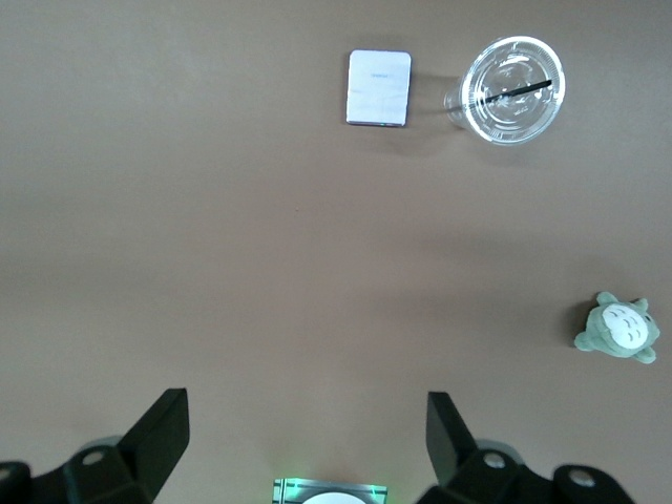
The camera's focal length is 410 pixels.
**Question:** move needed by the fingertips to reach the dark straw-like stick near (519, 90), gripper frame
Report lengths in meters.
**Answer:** 0.181m right, 0.186m up, 0.234m forward.

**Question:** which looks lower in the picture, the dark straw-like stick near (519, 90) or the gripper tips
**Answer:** The gripper tips.

